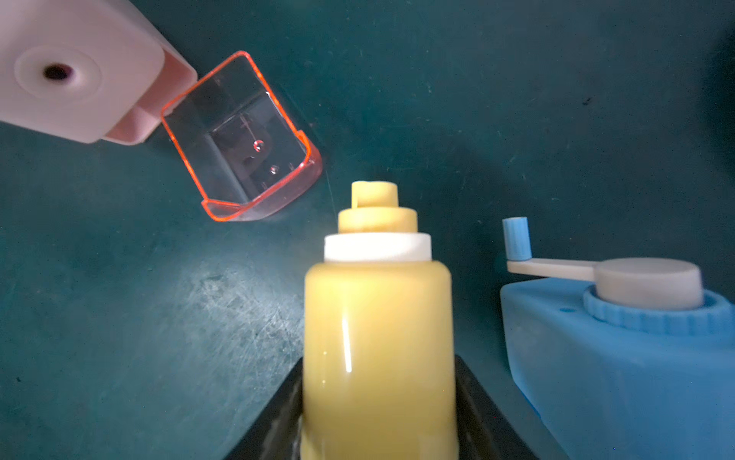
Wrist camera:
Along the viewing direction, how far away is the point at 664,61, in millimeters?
149 mm
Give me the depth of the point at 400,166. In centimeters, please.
15 cm
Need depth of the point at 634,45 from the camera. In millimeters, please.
149 mm
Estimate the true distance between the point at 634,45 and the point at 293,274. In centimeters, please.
23 cm
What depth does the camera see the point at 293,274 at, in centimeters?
15 cm
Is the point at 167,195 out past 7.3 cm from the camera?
Yes
